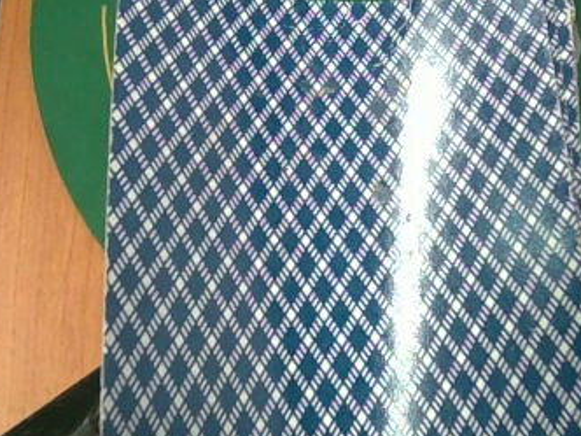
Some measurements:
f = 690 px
- Would you say the spot at x=405, y=328 sits under 6.3 cm away from the camera? Answer yes or no.
- No
- Would you say the spot at x=506, y=380 sits under 10 cm away from the camera? Answer yes or no.
- Yes
- How far back from the lens is the spot at x=237, y=161 (cm)? Tell me briefly.
- The camera is 8.4 cm from the spot at x=237, y=161.
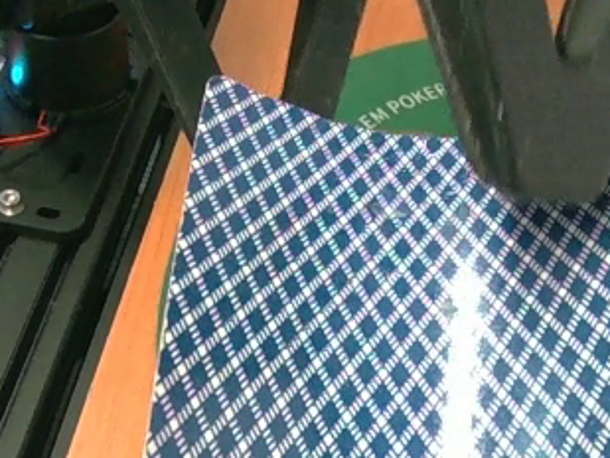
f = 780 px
- Would you say the spot at x=303, y=241 sits under 6.1 cm away from the camera? Answer yes or no.
- No
- Would you say the spot at x=257, y=305 sits under 5.1 cm away from the camera? Answer yes or no.
- No
- How far back from the lens is the spot at x=549, y=251 (cm)? Tell me briefly.
- The camera is 8.7 cm from the spot at x=549, y=251.
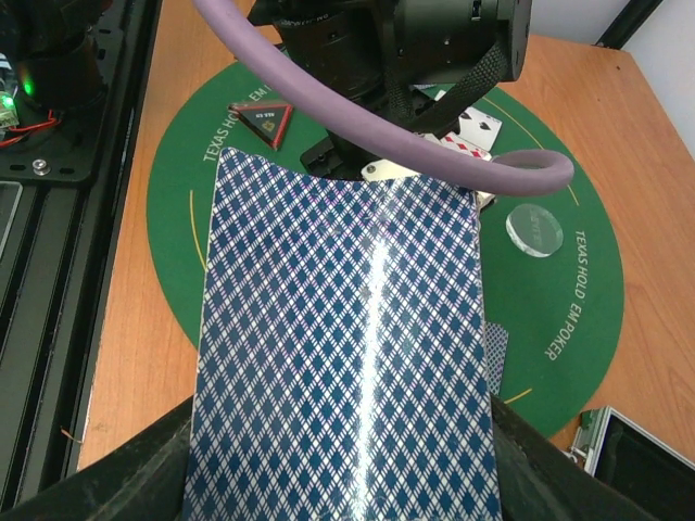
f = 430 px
- Would you say the spot at x=277, y=251 sits under 6.7 cm away from the camera? Answer yes or no.
- No
- Would you say the spot at x=336, y=307 sits under 10 cm away from the camera? Answer yes or no.
- Yes
- How far back from the lens is the spot at x=635, y=334 (cm)? Tell me briefly.
- The camera is 41.6 cm from the spot at x=635, y=334.
